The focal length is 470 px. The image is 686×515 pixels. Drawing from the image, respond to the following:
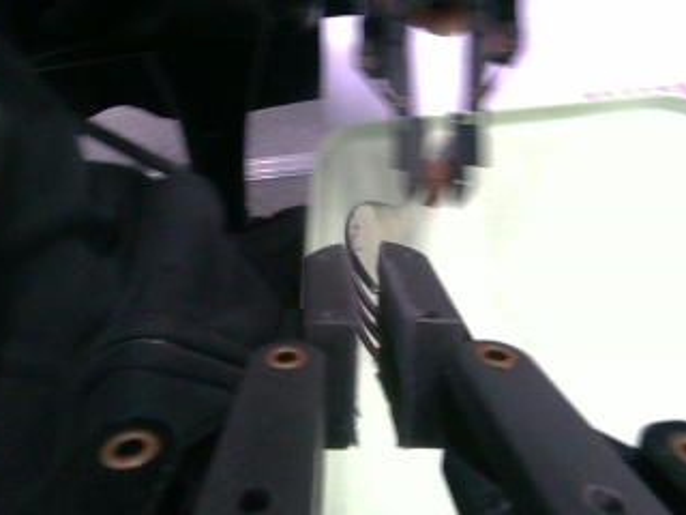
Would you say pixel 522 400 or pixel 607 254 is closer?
pixel 522 400

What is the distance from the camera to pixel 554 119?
34.0 centimetres

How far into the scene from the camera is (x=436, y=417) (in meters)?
0.080

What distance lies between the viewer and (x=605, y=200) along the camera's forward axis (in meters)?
0.286

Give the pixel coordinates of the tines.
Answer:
(361, 292)

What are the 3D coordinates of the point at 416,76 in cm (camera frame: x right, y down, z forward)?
(6.4, -15.8, 40.8)

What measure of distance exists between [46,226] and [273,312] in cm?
12.9

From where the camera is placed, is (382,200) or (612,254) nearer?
(612,254)

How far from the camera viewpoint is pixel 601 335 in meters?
0.229

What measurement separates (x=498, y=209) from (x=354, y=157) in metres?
0.109

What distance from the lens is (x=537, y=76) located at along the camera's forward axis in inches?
15.26

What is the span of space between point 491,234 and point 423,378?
21.5 centimetres

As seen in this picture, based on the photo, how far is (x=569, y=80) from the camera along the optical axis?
37.8 cm

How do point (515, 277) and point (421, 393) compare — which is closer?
point (421, 393)

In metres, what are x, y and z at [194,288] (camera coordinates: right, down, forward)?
(-0.080, 0.017, 0.246)

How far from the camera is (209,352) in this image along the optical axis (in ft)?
0.719

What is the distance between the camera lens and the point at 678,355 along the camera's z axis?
21.9 cm

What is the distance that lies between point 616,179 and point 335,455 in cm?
23.8
